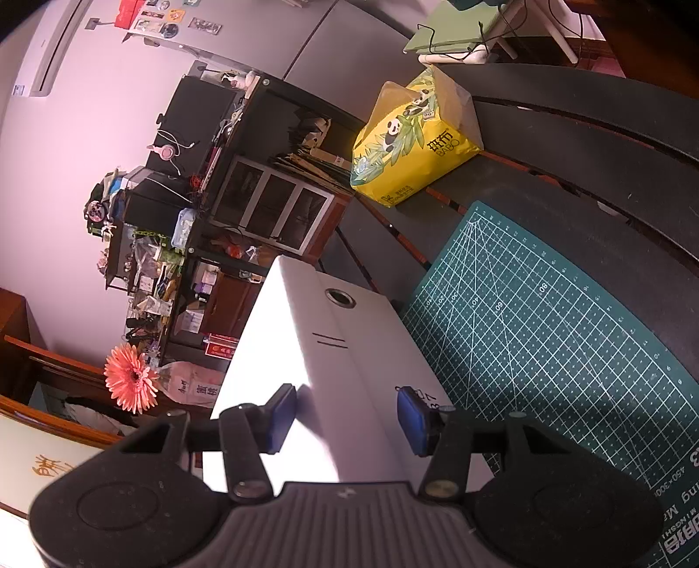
<question>Does the mat seen at column 546, row 328 fall at a range of less than 70 mm from the camera?</question>
<answer>No</answer>
<question>Does the binder seen at column 332, row 341 fall at a range of less than 80 mm from the camera?</question>
<answer>No</answer>
<question>Does the surface at column 285, row 190 fall at a range of less than 1000 mm from the camera?</question>
<answer>No</answer>
<question>Does the yellow tissue pack seen at column 411, row 140 fall at a range of less than 400 mm from the camera?</question>
<answer>Yes</answer>
